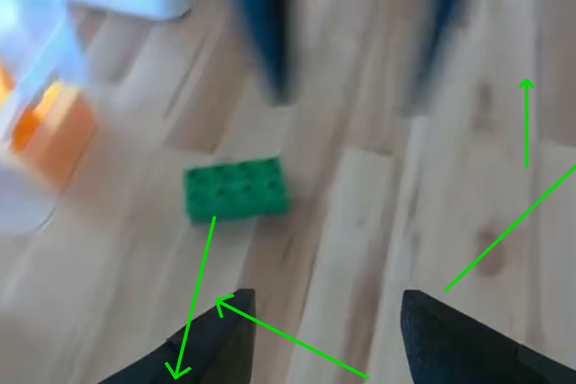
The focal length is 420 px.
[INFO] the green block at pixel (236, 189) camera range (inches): 11
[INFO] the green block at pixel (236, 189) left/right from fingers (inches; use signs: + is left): +2
